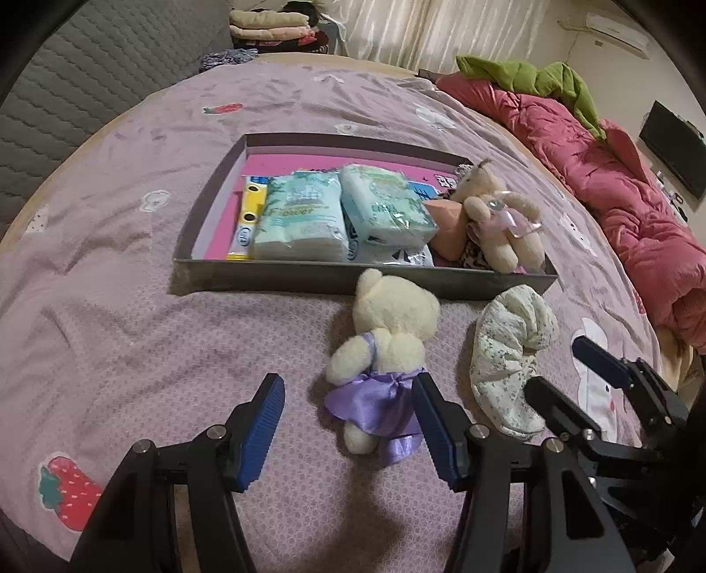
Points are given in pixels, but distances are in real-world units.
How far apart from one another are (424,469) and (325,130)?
413 millimetres

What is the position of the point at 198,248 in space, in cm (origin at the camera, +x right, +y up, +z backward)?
(-10.9, 4.3, -17.0)

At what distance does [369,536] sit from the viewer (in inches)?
4.04

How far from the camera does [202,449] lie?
0.210 ft

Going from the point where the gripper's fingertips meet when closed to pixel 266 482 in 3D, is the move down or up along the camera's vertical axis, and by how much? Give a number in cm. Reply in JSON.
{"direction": "down", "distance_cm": 5.4}

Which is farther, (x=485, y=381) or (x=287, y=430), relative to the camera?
(x=485, y=381)

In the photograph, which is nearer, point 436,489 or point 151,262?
point 436,489

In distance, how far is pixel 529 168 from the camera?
45.1 cm

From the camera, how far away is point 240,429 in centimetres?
7.7

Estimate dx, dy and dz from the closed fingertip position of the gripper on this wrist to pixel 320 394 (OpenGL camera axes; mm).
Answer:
(-16, -13, -14)

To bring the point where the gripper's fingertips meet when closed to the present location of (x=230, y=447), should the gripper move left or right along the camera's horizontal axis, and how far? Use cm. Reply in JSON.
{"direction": "left", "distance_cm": 3.6}

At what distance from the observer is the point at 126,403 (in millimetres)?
109

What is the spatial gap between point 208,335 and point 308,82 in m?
0.643

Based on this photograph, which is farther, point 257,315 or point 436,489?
point 257,315

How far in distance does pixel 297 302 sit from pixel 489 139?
0.610m

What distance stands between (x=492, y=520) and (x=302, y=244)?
14.4 cm

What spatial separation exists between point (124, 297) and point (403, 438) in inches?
7.79

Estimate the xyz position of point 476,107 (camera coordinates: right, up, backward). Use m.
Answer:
(0.470, 0.747, -0.722)

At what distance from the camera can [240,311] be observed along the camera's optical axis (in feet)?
0.505

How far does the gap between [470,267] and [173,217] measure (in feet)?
0.837

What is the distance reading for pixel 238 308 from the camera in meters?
0.154

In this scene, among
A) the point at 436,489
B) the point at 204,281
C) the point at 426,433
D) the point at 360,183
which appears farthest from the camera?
the point at 360,183

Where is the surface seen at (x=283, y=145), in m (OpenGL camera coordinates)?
(-0.081, 0.198, -0.279)

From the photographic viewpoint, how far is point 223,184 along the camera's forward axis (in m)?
0.217

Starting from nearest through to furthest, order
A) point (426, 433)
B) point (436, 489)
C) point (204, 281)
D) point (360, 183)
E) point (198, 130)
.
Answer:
point (426, 433) < point (436, 489) < point (204, 281) < point (360, 183) < point (198, 130)

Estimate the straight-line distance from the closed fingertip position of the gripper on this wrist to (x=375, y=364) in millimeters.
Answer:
15

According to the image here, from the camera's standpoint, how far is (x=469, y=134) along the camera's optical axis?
449 mm
